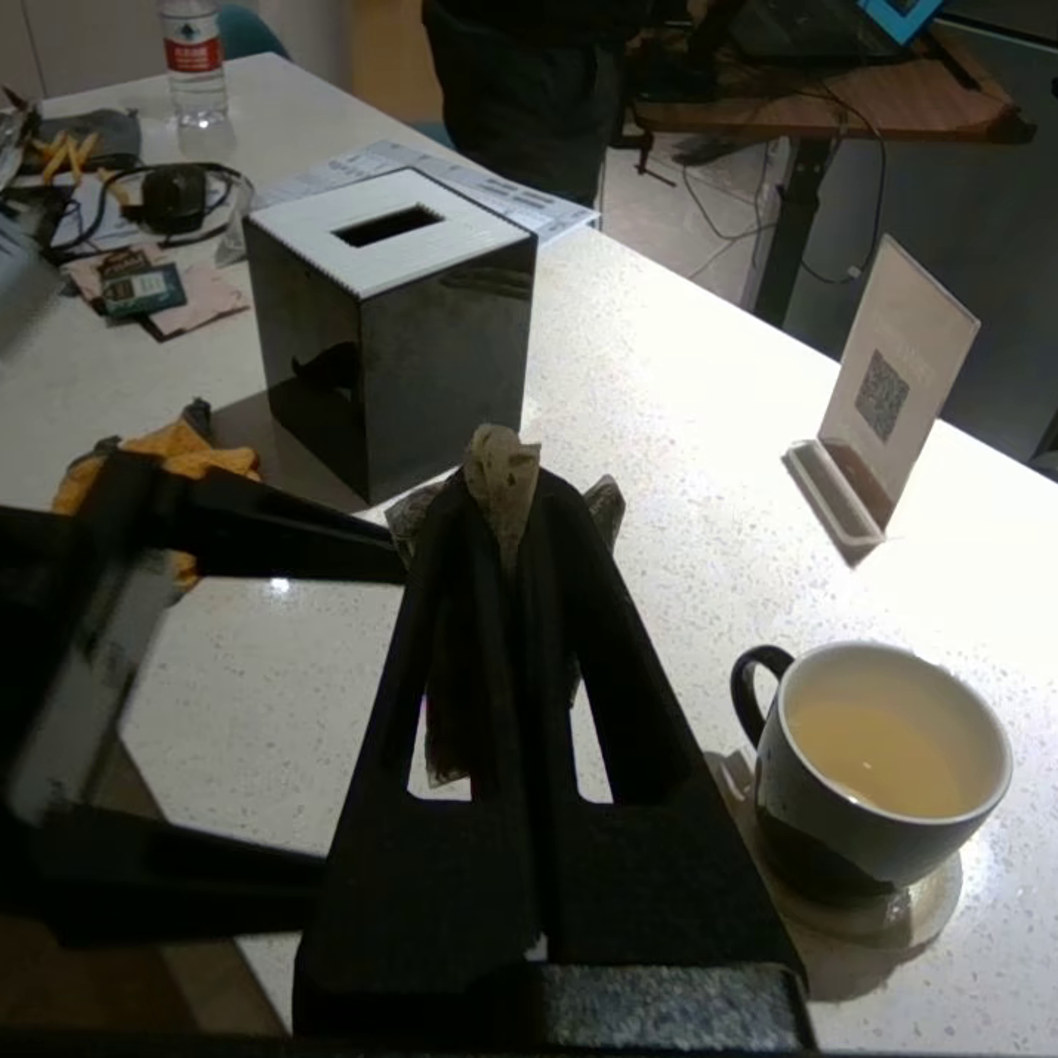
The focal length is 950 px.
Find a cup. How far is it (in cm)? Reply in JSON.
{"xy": [882, 829], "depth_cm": 35.8}
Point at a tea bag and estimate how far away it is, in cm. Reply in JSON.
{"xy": [502, 466], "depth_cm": 11.8}
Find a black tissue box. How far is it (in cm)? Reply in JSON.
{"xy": [394, 326], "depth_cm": 56.8}
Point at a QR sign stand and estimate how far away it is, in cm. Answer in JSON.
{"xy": [882, 400], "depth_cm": 59.3}
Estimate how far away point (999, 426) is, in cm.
172.5
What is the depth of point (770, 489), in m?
0.643
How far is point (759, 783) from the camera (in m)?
0.426
